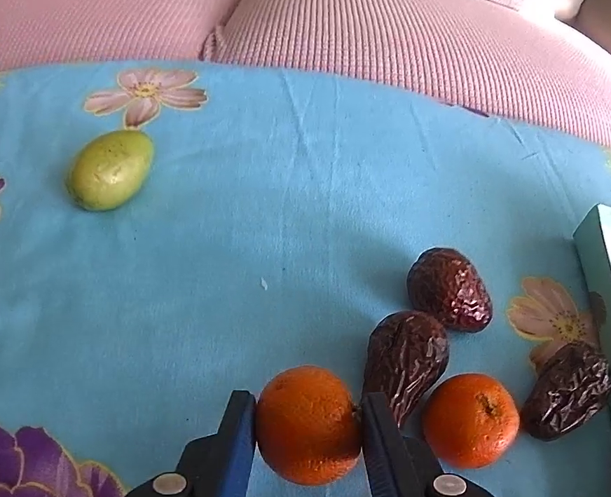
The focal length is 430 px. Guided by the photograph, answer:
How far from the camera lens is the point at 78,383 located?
0.152m

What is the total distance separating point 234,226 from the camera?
0.710 feet

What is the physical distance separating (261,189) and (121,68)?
0.181 metres

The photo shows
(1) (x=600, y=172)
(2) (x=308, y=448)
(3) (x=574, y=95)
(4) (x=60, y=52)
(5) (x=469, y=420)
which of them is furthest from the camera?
(3) (x=574, y=95)

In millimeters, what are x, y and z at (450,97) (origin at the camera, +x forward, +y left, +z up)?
(381, -138, 148)

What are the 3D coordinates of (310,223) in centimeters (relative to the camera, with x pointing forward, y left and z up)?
(22.4, -0.2, 1.3)

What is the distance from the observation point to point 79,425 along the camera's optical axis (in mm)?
140

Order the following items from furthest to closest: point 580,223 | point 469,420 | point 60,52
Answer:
point 60,52 → point 580,223 → point 469,420

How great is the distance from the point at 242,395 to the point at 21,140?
0.791 feet

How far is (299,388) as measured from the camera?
11.3 cm

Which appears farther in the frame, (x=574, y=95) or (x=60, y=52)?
(x=574, y=95)

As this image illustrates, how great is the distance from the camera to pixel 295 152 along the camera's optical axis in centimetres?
25.9

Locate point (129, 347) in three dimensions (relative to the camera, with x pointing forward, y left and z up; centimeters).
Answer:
(16.6, 7.4, -4.0)

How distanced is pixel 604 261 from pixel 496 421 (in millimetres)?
134

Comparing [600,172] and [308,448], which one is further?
[600,172]

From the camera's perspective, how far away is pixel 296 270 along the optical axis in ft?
0.671

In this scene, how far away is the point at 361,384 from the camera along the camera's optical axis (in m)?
0.172

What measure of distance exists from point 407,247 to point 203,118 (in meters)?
0.155

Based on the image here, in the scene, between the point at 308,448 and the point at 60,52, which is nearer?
the point at 308,448

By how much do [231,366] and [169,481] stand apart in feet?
0.305

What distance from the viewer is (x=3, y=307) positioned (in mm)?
165

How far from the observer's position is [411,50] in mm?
394

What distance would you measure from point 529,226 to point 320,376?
201mm
